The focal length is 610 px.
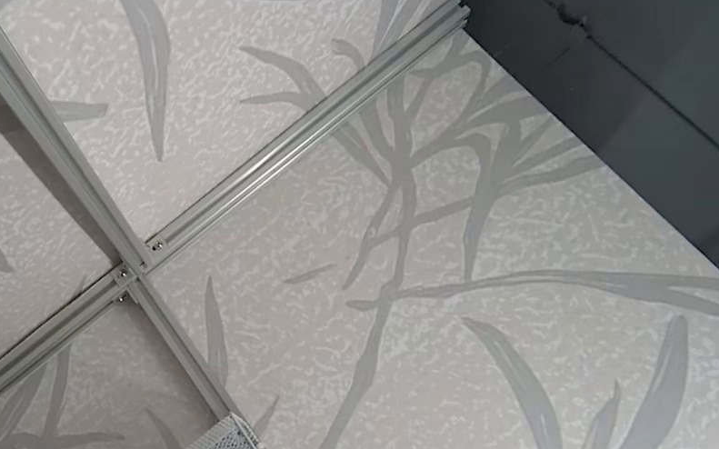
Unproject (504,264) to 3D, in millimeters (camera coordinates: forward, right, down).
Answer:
(895, 174, 57)

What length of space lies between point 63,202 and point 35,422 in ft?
1.072

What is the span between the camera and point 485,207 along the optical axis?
923 mm

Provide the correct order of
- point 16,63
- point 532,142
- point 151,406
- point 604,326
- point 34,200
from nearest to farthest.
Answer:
point 16,63 → point 34,200 → point 151,406 → point 604,326 → point 532,142

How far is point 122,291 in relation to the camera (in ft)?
2.695

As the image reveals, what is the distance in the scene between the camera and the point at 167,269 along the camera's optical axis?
0.865 m

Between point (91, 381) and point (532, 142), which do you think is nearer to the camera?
point (91, 381)

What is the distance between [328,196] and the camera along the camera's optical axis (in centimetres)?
92.1

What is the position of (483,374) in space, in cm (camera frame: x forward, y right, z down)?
(83.8, 14.8, 18.2)

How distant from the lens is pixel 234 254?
88.0 cm

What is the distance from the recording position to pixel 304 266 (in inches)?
34.60

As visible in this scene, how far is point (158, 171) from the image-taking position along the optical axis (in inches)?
30.00

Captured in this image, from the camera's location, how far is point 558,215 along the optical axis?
922 mm

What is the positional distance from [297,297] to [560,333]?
325mm

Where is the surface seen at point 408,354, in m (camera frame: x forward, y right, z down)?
(0.842, 0.059, 0.162)

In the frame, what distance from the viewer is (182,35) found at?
638mm

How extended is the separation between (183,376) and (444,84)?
1.754 feet

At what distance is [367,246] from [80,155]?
43.7 centimetres

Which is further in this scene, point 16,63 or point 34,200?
point 34,200

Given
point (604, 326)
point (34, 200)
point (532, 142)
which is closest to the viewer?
point (34, 200)

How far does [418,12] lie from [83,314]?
0.608m

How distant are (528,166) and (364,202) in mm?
213

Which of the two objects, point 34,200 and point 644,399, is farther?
point 644,399
